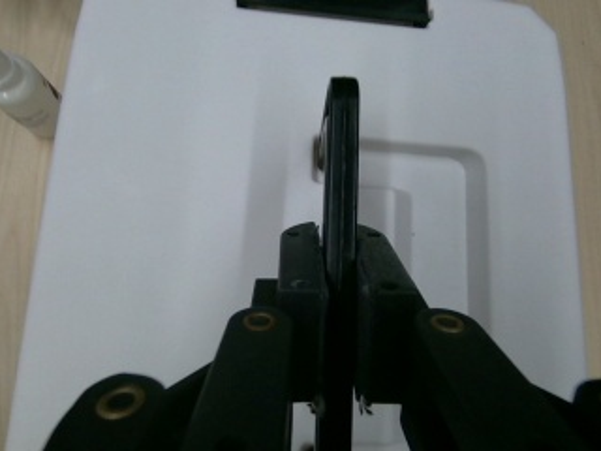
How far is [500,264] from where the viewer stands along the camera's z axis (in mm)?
150

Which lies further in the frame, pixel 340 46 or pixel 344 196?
pixel 340 46

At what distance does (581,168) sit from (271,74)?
0.275 m

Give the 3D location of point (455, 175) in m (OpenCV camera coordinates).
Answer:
(0.059, -0.019, 0.158)

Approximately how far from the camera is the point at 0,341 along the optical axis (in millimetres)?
243

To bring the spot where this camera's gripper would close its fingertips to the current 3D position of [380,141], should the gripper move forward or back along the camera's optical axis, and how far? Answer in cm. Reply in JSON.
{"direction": "forward", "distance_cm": 3.8}

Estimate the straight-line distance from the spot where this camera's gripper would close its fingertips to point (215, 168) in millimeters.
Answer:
55

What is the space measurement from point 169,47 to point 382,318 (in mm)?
127

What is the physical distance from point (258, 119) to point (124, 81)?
0.164 ft

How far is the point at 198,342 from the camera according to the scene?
0.381 feet

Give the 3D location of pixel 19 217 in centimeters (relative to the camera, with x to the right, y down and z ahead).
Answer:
(-17.9, -0.5, 25.4)

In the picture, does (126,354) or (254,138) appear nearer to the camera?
(126,354)

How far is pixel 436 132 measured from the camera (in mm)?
155

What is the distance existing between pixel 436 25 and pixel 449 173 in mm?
59

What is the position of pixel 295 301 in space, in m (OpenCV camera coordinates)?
(-0.001, 0.014, 0.075)

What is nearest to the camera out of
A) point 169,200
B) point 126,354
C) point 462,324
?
point 462,324

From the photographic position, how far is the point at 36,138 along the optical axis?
26.2cm

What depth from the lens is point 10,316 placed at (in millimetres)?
246

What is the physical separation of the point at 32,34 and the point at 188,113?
8.28 inches

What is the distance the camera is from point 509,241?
152mm

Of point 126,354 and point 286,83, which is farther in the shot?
point 286,83

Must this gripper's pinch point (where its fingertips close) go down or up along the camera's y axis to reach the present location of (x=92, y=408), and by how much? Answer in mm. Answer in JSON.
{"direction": "down", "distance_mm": 18}

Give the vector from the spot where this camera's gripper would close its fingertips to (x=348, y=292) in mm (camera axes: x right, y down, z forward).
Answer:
(4, 7, -27)

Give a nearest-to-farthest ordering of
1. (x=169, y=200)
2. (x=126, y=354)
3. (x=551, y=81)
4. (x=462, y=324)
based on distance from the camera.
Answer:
(x=462, y=324), (x=126, y=354), (x=169, y=200), (x=551, y=81)

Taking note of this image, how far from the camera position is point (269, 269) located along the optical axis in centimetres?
12.7

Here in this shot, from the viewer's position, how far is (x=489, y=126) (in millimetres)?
158

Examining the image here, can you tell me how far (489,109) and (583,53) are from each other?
0.788 feet
